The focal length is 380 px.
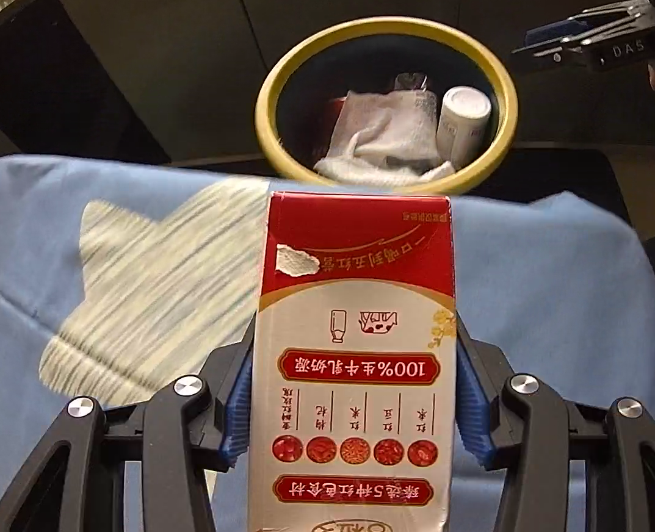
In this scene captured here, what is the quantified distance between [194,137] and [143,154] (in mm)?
215

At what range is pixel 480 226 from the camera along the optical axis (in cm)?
19.1

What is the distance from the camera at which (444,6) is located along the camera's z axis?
541mm

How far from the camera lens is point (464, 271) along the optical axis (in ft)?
0.60

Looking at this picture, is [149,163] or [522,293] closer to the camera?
[522,293]

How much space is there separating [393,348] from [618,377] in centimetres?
15.4

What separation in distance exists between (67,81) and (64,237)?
31.47 inches

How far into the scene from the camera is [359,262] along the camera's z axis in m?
0.09

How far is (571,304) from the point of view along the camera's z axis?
167mm

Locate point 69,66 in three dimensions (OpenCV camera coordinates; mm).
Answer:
(-647, -459, 664)

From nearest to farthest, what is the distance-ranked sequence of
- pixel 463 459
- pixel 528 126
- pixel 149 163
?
1. pixel 463 459
2. pixel 528 126
3. pixel 149 163

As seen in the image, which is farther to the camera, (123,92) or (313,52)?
(123,92)

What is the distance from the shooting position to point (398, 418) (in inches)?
3.23

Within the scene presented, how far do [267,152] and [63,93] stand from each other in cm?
88.3

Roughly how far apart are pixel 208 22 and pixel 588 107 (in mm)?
944

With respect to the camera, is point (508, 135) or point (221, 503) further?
point (508, 135)

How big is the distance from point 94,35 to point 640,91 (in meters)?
1.36

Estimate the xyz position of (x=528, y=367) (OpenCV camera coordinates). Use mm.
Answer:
(97, 52, 161)

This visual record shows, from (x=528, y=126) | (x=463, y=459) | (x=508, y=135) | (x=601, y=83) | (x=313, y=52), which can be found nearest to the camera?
(x=463, y=459)

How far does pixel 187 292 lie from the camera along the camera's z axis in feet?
0.67

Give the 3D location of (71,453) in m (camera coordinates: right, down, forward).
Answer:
(-0.051, 0.039, 0.055)

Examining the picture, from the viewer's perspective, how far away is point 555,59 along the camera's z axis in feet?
0.59

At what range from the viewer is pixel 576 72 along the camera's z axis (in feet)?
2.12
